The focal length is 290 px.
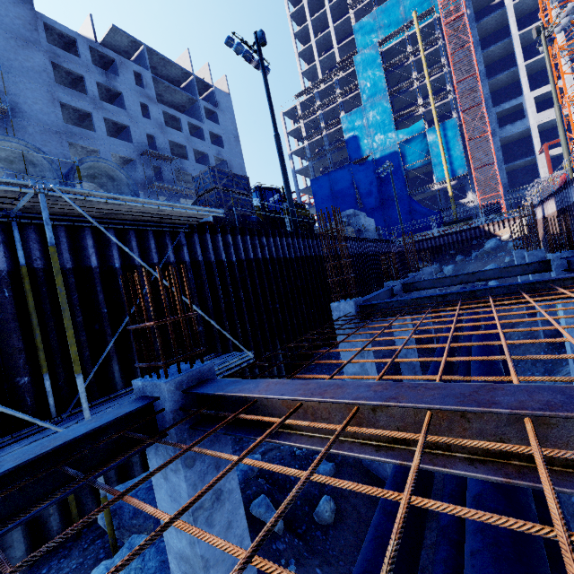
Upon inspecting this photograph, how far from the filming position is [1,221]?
17.5 ft

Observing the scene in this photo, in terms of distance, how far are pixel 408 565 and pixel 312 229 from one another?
18.1 m

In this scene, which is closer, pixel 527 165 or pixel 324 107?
pixel 527 165

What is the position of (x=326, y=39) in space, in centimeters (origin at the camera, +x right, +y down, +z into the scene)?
(789, -4886, 5675)

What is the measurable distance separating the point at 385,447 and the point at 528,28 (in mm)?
57678

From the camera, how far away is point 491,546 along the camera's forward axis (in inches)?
107

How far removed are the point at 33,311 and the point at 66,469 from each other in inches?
183

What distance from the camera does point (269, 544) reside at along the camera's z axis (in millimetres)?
4922

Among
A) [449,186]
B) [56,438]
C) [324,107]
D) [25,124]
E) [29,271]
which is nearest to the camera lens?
[56,438]

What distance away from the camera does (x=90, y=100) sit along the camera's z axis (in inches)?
1206

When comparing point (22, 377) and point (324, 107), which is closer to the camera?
point (22, 377)

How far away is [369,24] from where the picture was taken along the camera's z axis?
1922 inches

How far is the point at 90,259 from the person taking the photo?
6.40 metres

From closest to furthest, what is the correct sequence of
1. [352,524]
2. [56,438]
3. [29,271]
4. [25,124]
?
[56,438] < [29,271] < [352,524] < [25,124]

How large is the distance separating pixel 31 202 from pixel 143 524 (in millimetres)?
5796

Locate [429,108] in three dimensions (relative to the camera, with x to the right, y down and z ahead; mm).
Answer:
(21701, -27314, 43812)

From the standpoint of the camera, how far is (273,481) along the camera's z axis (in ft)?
21.3

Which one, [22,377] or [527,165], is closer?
[22,377]

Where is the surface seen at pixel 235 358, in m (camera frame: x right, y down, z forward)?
(-1.31, 1.81, 7.27)

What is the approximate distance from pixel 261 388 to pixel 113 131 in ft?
143

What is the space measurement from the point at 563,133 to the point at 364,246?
14.8 m

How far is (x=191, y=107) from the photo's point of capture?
45.2 meters

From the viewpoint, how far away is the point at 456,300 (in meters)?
5.75
